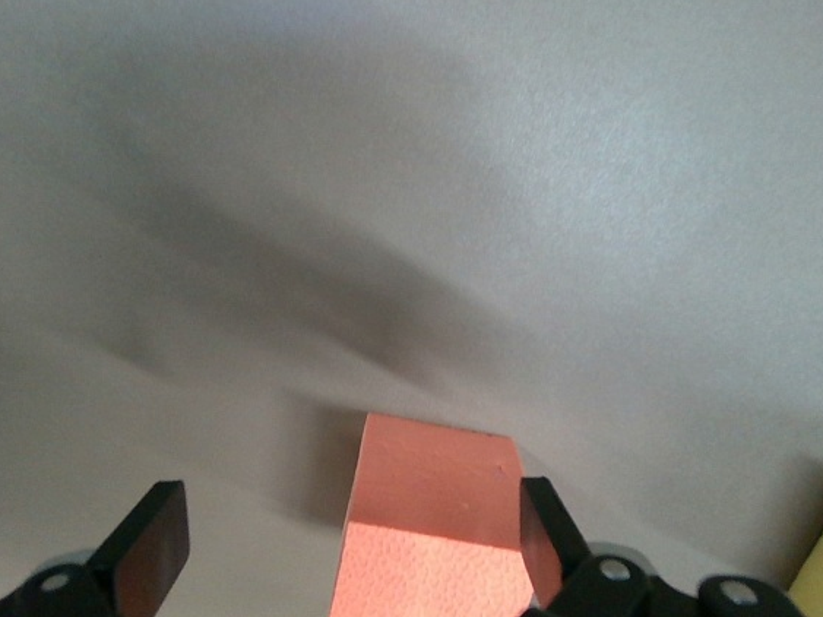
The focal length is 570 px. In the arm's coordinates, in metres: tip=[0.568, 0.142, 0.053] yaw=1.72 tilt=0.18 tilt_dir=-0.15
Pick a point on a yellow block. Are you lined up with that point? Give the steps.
Yellow block: at (822, 591)
Spot straight below the gripper: (370, 392)
Error right in the picture ≈ 0.178 m
Error up in the picture ≈ -0.080 m
Picture right, in the arm's axes = (cos(yaw), sin(yaw)) = (cos(1.72), sin(1.72)) = (-0.149, 0.989)
Picture up, in the arm's axes = (-sin(yaw), cos(yaw)) = (-0.989, -0.149)
Move = error right × picture right + error up × picture up = 0.178 × (-0.149, 0.989) + (-0.080) × (-0.989, -0.149) = (0.053, 0.188) m
Goal = tip + move = (0.568, 0.142) + (0.053, 0.188) = (0.621, 0.330) m
Length of the move = √(0.053² + 0.188²) = 0.195 m
Lined up (within 0.02 m)? 0.195 ≥ 0.02, so no
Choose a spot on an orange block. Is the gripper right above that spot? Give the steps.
Orange block: at (433, 556)
Spot straight below the gripper: (370, 392)
Error right in the picture ≈ 0.023 m
Error up in the picture ≈ -0.021 m
Picture right, in the arm's axes = (cos(yaw), sin(yaw)) = (cos(1.72), sin(1.72)) = (-0.149, 0.989)
Picture up, in the arm's axes = (-sin(yaw), cos(yaw)) = (-0.989, -0.149)
Move = error right × picture right + error up × picture up = 0.023 × (-0.149, 0.989) + (-0.021) × (-0.989, -0.149) = (0.017, 0.026) m
Goal = tip + move = (0.568, 0.142) + (0.017, 0.026) = (0.585, 0.168) m
Length of the move = √(0.017² + 0.026²) = 0.031 m
Lined up (within 0.02 m)? 0.031 ≥ 0.02, so no
